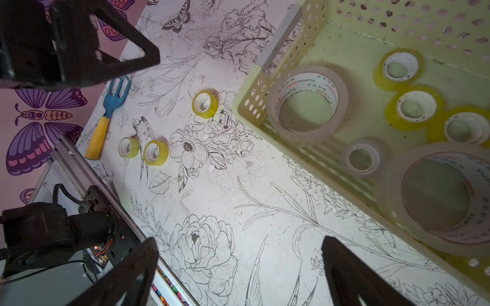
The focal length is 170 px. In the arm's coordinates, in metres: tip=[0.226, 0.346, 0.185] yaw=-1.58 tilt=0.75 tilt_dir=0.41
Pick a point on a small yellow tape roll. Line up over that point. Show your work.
Small yellow tape roll: pixel (404, 56)
Spot straight below the gripper: (283, 211)
Error right in the picture ≈ 0.160 m
Error up in the picture ≈ 0.182 m
Picture right, in the arm's axes = (cos(yaw), sin(yaw)) = (cos(-1.58), sin(-1.58)) = (-0.009, -1.000)
Picture up, in the arm's axes = (-sin(yaw), cos(yaw)) = (1.000, -0.009)
Move = error right × picture right + error up × picture up = 0.160 × (-0.009, -1.000) + 0.182 × (1.000, -0.009) = (0.181, -0.162) m
Target = tip + move = (0.226, 0.346) + (0.181, -0.162) = (0.407, 0.184) m
Length of the move = √(0.181² + (-0.162)²) = 0.243 m
Lined up before moving (within 0.02 m)? 0.243 ≥ 0.02, so no
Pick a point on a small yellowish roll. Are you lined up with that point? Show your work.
Small yellowish roll: pixel (155, 153)
Spot straight below the gripper: (283, 211)
Error right in the picture ≈ -0.253 m
Error up in the picture ≈ 0.097 m
Picture right, in the arm's axes = (cos(yaw), sin(yaw)) = (cos(-1.58), sin(-1.58)) = (-0.009, -1.000)
Picture up, in the arm's axes = (-sin(yaw), cos(yaw)) = (1.000, -0.009)
Move = error right × picture right + error up × picture up = -0.253 × (-0.009, -1.000) + 0.097 × (1.000, -0.009) = (0.099, 0.252) m
Target = tip + move = (0.226, 0.346) + (0.099, 0.252) = (0.325, 0.598) m
Length of the move = √(0.099² + 0.252²) = 0.271 m
Lined up (within 0.02 m)? 0.271 ≥ 0.02, so no
